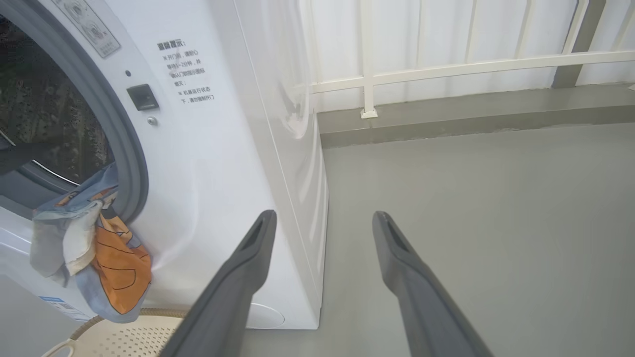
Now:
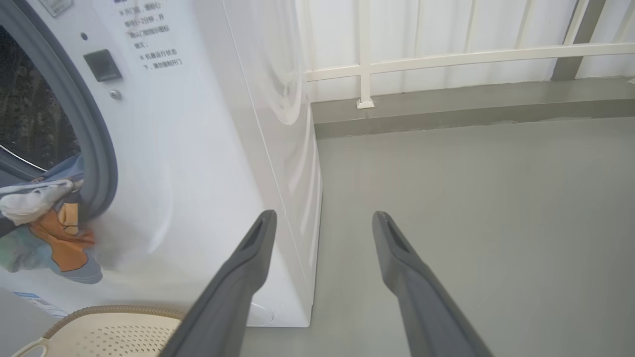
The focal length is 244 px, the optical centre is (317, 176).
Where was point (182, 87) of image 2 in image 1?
[213, 116]
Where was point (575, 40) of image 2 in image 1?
[574, 49]
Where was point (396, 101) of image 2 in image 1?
[399, 111]
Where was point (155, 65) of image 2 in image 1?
[191, 99]
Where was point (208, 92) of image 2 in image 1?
[235, 120]
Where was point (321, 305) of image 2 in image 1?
[329, 308]
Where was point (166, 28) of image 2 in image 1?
[202, 70]
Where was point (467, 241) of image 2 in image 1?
[468, 247]
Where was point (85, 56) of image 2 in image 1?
[128, 89]
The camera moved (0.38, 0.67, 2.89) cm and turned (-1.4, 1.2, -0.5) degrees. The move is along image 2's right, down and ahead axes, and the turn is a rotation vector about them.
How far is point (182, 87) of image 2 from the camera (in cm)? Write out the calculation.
Same point in image 1: (213, 116)
Lens distortion: small
Without the rotation = (213, 116) rotated by (1.4, -1.2, 0.5) degrees = (207, 108)
Disparity in x = 207 - 182 = 25 px
Pixels from centre = 207 - 317 = -110 px
Depth = (focal length * move right - pixels from centre * move ahead) / disparity = (244 * 0.38 - (-110) * 2.89) / 25 = (92.72 - (-317.9)) / 25 = 410.62 / 25 = 16.4 cm
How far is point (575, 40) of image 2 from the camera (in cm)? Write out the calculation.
Same point in image 1: (574, 49)
Lens distortion: too large to triangulate
Depth by eye: about 75.6 cm
